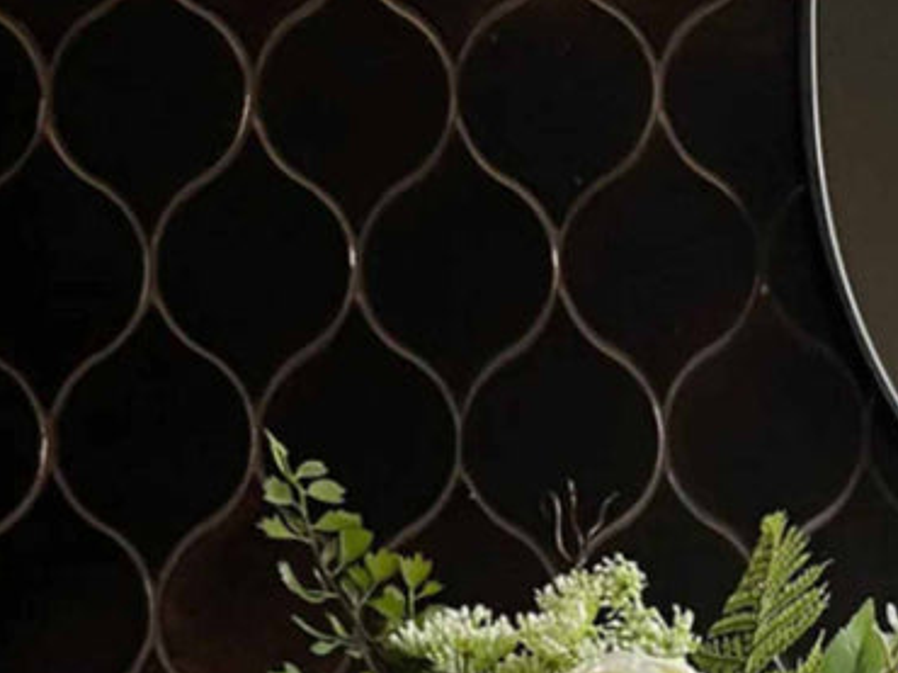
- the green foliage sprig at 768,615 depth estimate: 107 centimeters.
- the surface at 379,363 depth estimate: 139 centimeters.
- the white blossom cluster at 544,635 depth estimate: 104 centimeters.
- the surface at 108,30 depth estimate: 140 centimeters.
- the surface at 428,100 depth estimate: 139 centimeters.
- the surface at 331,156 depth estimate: 139 centimeters.
